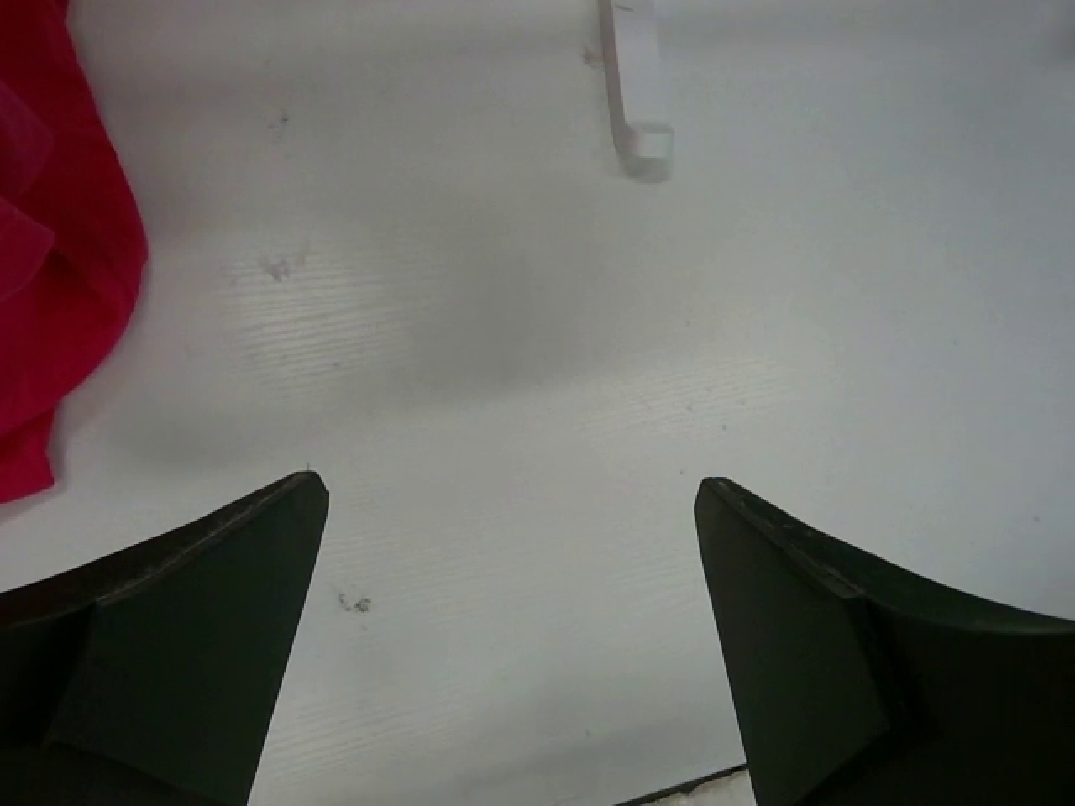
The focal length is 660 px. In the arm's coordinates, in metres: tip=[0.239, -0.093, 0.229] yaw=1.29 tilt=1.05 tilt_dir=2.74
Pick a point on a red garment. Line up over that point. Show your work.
Red garment: pixel (73, 239)
Where the gripper would land: (435, 503)
Error right in the image ≈ -0.176 m
Error up in the image ≈ 0.119 m
Image right, in the arm's axes = (cos(yaw), sin(yaw)) = (cos(1.29), sin(1.29)) = (0.277, 0.961)
Image up, in the arm's axes = (-sin(yaw), cos(yaw)) = (-0.961, 0.277)
Move = error right * image right + error up * image up = -0.176 * (0.277, 0.961) + 0.119 * (-0.961, 0.277) = (-0.163, -0.136) m
New position = tip + move = (0.239, -0.093) + (-0.163, -0.136) = (0.076, -0.229) m
Distance to move = sqrt((-0.163)^2 + (-0.136)^2) = 0.212 m
Lined up before moving (within 0.02 m)? 0.212 >= 0.02, so no
